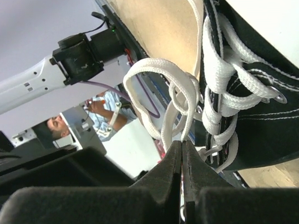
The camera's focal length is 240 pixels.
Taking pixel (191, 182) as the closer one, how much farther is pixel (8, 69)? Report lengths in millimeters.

About 731 mm further away.

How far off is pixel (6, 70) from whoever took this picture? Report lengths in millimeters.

Depth: 811 mm.

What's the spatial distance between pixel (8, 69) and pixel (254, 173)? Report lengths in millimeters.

811 mm or so.

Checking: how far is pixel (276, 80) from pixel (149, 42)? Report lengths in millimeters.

I'd say 321 mm.

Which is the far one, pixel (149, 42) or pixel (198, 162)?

I think pixel (149, 42).

